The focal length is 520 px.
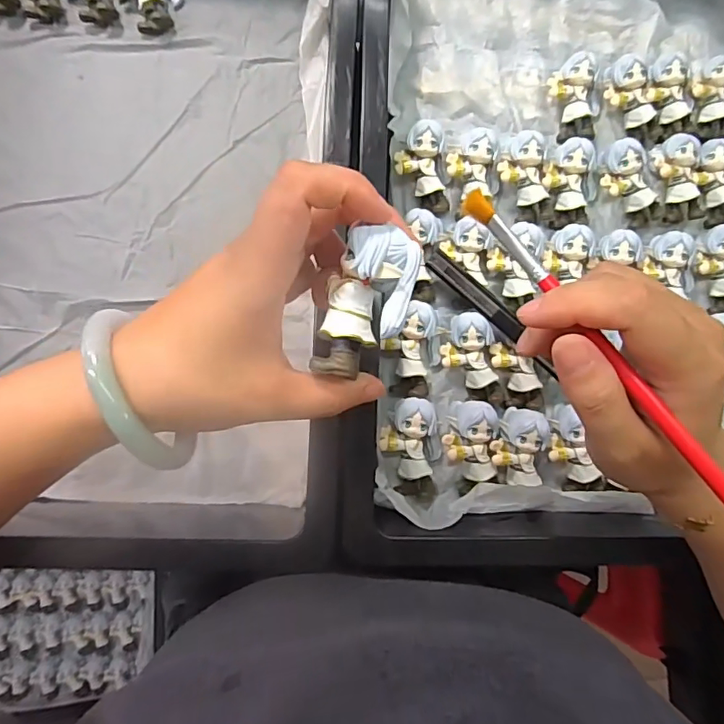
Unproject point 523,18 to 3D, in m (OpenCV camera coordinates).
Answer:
(0.124, -0.263, 0.375)

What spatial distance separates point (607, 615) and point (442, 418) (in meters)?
0.57

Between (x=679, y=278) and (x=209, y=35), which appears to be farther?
(x=209, y=35)

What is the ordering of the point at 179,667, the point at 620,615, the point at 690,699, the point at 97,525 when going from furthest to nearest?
the point at 620,615
the point at 690,699
the point at 97,525
the point at 179,667

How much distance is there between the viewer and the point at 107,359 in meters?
0.19

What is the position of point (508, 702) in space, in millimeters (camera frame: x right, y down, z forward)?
(61, 139, 219)

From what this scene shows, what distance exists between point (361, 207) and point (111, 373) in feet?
0.34

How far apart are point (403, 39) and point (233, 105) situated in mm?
136

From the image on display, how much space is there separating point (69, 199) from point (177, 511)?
0.24 meters

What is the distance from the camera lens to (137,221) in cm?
38.1

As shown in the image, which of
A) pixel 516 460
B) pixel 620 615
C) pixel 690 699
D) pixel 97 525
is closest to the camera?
pixel 516 460

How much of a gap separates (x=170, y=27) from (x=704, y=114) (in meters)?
0.41

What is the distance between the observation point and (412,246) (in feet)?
0.62

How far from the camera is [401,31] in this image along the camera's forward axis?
35.3 cm

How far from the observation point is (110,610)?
35.65 inches

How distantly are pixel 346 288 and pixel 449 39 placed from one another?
0.923 feet

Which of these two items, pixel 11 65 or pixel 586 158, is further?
pixel 11 65

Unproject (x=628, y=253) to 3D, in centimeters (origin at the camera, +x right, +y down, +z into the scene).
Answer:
(18.3, -7.5, 34.2)

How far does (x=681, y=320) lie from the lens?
167mm

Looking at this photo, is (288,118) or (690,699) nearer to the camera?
(288,118)

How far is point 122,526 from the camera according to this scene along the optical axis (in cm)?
36.4

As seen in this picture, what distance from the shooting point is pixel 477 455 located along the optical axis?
13.12 inches

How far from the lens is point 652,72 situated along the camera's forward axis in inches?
14.23
